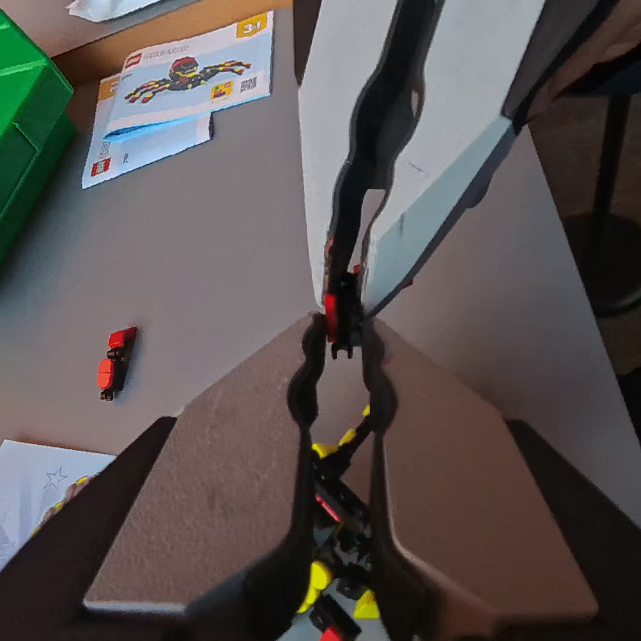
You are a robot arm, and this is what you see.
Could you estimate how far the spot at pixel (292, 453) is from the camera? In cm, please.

8.6 centimetres

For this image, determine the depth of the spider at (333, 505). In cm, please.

14.2 centimetres

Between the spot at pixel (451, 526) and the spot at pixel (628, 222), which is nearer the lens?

the spot at pixel (451, 526)

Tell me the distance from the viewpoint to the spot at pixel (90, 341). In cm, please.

30.7 centimetres

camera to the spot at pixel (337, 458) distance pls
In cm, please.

17.7 centimetres

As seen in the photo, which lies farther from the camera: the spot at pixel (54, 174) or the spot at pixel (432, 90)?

the spot at pixel (54, 174)

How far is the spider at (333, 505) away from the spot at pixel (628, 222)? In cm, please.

109.8 centimetres

